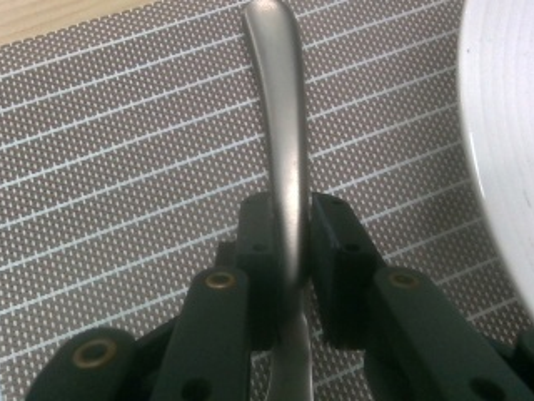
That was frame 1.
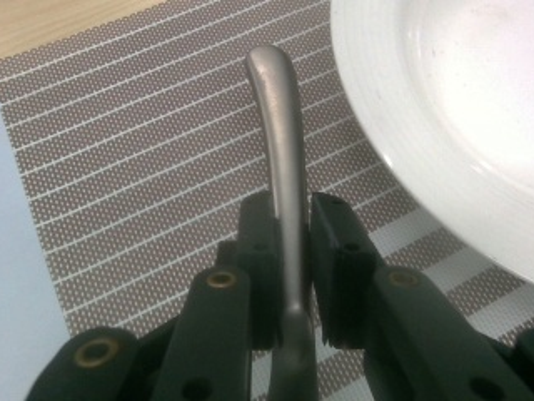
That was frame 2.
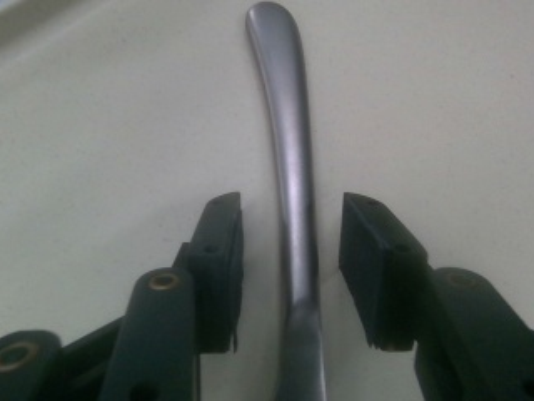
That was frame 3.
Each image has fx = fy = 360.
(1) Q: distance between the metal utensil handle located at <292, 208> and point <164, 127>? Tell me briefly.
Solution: About 0.051m, straight-line.
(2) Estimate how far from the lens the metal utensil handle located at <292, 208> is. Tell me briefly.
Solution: That's 0.118m.
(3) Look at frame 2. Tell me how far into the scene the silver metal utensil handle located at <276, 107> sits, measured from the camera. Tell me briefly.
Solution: 0.104m, roughly.
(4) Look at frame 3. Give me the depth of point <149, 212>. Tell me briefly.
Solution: 0.114m.
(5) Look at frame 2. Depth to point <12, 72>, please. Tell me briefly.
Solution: The camera is 0.166m from point <12, 72>.
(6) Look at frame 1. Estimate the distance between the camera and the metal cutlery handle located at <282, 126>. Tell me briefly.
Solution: 0.105m or so.
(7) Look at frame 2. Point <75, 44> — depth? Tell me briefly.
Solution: About 0.172m from the camera.
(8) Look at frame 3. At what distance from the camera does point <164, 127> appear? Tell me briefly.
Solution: 0.121m, roughly.
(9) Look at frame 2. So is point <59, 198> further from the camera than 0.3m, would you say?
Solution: No.
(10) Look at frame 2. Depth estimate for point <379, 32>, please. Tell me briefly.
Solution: Estimated at 0.143m.
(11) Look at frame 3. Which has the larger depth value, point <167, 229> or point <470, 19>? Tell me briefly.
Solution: Point <470, 19> is the farther one.
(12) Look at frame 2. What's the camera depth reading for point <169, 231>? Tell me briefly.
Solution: It's 0.147m away.
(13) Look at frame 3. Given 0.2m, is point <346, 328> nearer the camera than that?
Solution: Yes.
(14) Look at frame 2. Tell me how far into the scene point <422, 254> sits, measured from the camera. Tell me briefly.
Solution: It's roughly 0.147m from the lens.
